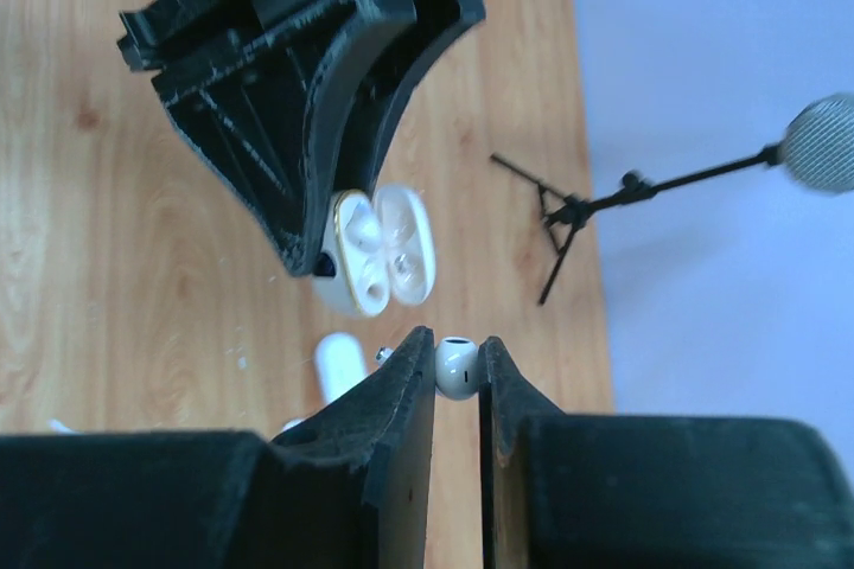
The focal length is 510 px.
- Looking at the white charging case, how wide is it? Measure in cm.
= 4.2
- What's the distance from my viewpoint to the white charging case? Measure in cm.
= 20.5
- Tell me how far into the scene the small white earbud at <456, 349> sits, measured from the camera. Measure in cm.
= 14.3
